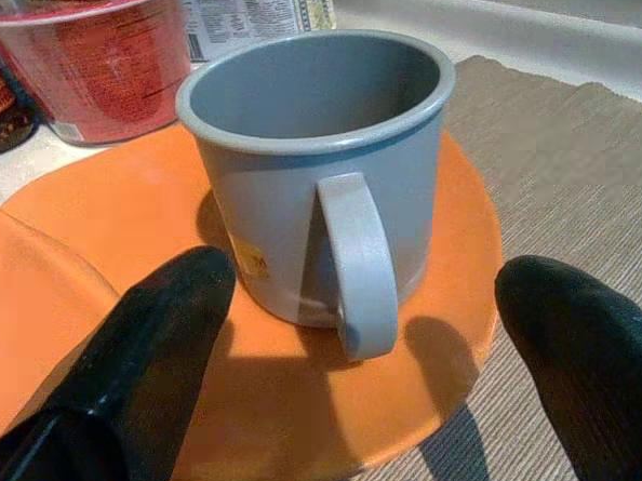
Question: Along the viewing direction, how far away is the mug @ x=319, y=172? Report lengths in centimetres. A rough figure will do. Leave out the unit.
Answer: 11

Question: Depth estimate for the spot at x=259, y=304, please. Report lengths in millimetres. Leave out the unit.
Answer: 166

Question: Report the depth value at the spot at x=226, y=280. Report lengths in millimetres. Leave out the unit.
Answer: 100

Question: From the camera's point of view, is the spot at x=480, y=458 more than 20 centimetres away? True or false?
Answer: False

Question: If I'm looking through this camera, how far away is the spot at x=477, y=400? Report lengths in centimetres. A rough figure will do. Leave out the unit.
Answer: 14

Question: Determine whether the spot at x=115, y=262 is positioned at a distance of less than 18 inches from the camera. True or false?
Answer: True

